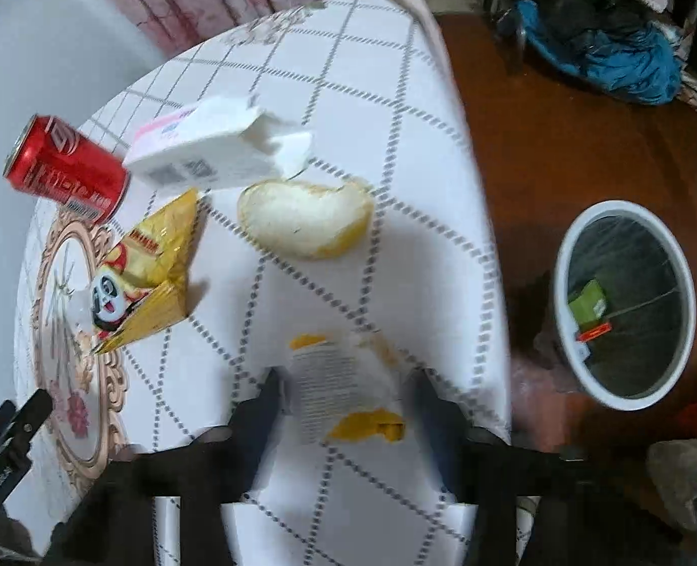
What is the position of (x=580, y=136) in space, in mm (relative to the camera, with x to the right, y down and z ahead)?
(570, -368, 545)

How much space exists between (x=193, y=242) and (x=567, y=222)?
0.66 m

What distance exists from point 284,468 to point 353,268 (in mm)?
103

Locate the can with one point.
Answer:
(65, 170)

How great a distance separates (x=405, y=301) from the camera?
0.440 ft

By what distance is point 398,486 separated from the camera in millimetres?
116

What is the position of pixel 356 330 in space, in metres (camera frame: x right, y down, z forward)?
(0.003, 0.021, 0.136)

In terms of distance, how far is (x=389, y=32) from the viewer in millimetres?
178

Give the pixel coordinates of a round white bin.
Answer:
(625, 301)

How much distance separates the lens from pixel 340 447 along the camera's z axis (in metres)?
0.13

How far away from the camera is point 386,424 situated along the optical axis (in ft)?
0.40

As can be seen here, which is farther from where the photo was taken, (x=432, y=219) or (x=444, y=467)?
(x=432, y=219)

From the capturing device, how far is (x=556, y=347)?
0.892 feet

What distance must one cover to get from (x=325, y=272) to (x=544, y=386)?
0.53m

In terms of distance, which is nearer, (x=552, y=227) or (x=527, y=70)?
(x=552, y=227)

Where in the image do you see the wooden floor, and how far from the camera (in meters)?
(577, 145), 0.543 meters

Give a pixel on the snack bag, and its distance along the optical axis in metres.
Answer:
(148, 276), 0.135 metres

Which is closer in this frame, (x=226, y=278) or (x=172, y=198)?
(x=226, y=278)

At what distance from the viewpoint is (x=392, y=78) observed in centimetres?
16.5

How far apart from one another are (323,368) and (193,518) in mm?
90

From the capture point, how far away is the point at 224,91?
7.91 inches

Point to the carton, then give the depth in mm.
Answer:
(214, 147), 138 mm
